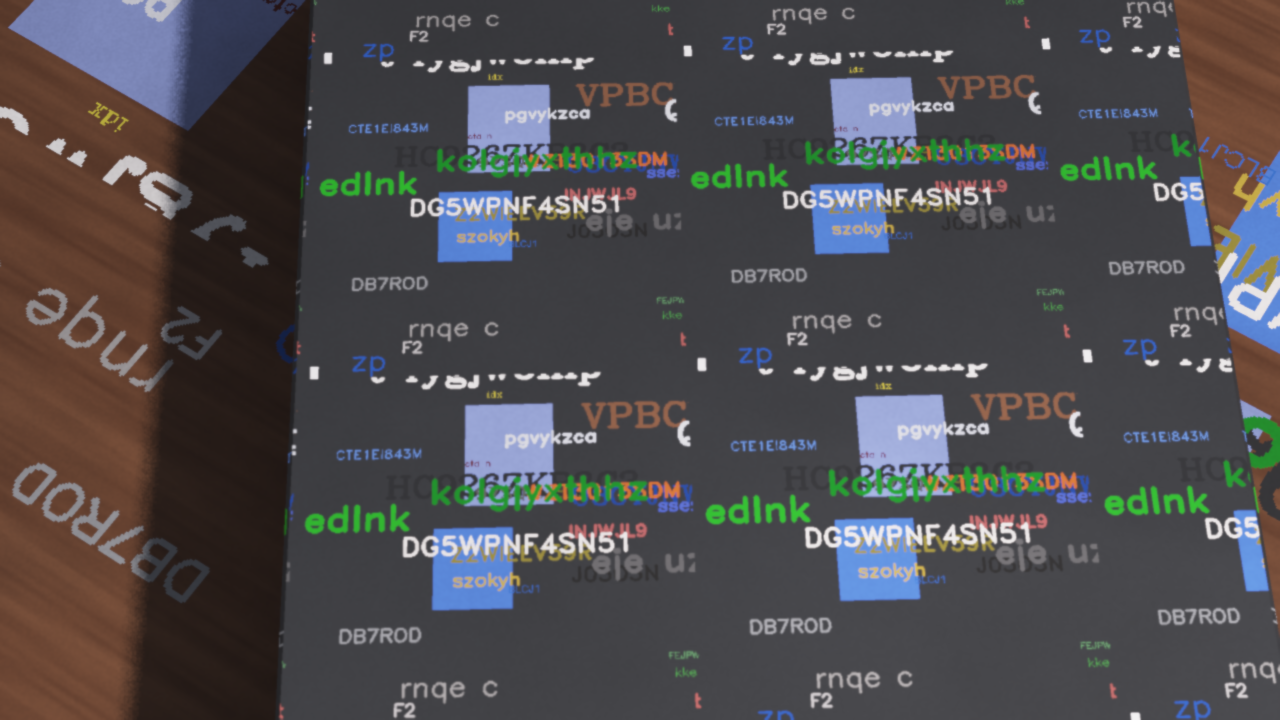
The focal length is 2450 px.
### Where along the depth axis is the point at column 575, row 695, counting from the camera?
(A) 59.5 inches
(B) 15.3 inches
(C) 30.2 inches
B

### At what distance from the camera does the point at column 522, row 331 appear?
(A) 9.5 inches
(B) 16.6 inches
B

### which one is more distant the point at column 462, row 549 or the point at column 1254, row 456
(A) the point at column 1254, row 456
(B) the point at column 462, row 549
A

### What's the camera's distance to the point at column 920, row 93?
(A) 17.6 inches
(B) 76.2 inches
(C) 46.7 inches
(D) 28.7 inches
A

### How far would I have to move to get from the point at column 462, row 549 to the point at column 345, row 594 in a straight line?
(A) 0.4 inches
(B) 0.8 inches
B

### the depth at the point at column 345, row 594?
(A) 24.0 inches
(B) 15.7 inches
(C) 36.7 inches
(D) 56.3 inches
B

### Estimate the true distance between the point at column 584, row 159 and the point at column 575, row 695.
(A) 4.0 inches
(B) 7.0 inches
A

